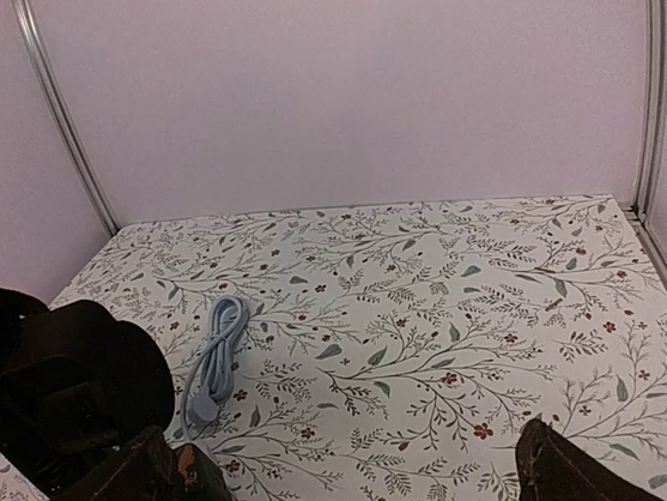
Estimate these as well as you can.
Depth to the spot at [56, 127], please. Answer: I'd say 31.3 inches.
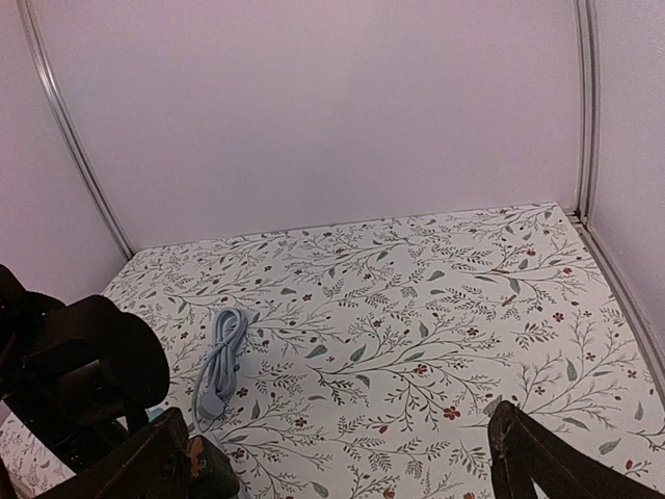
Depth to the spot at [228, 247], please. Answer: I'd say 32.2 inches.
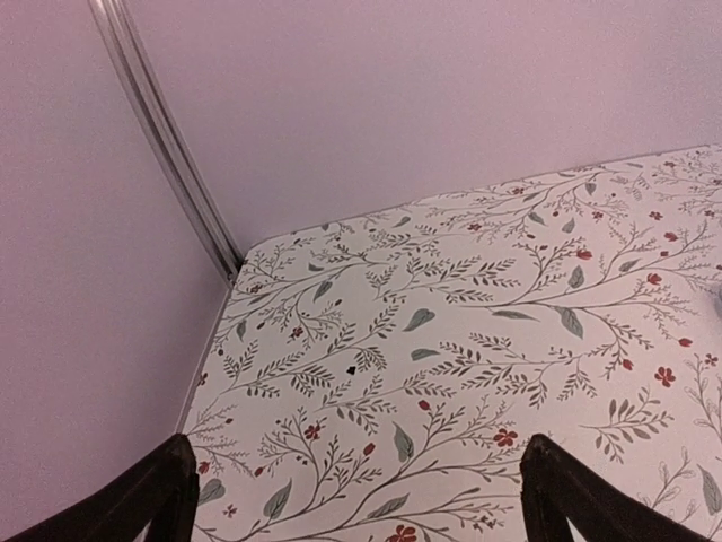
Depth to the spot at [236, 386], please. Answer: I'd say 12.9 inches.
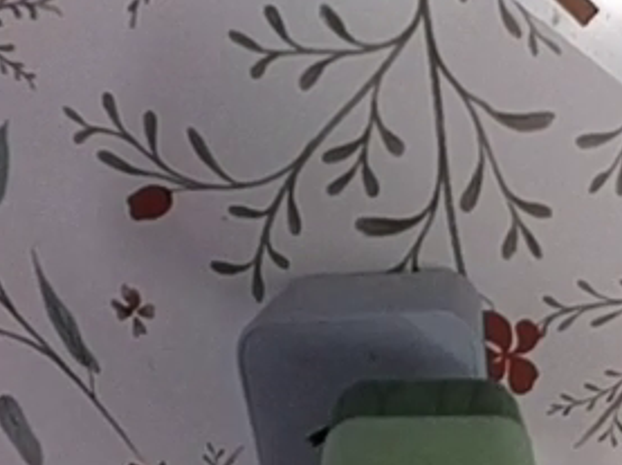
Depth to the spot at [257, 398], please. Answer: I'd say 5.4 inches.
